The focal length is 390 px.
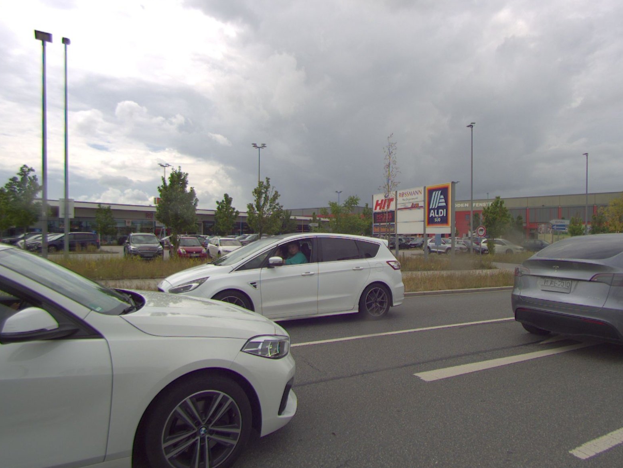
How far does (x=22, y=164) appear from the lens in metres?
30.4

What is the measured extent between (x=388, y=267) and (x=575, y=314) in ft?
11.3

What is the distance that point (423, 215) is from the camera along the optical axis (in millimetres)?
23689

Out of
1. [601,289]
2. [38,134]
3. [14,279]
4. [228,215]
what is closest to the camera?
[14,279]

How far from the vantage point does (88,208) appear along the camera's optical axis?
66.4 m

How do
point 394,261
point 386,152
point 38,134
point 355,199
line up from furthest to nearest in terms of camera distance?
point 386,152
point 355,199
point 38,134
point 394,261

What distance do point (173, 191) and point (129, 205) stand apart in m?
51.6

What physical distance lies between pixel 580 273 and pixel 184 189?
19547mm

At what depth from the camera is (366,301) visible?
748cm

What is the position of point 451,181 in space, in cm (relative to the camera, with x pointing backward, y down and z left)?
(-2177, -281, -783)

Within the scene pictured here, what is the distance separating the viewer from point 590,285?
16.0 ft

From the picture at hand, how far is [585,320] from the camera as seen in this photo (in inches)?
190

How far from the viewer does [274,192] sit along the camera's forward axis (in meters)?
23.5

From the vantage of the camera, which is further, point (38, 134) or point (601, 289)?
point (38, 134)

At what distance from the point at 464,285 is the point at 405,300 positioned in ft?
18.6

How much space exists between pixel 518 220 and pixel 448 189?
6297 centimetres

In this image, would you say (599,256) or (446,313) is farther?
(446,313)

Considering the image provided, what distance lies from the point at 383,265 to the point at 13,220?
32.5 meters

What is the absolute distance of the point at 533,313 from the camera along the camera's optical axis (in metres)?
5.44

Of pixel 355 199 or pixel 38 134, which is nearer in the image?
pixel 38 134

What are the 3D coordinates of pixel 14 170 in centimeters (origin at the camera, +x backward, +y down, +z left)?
(-3036, -455, 2214)

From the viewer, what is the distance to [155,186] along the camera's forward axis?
2120 cm

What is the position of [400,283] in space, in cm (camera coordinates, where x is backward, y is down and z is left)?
(-772, 95, -177)
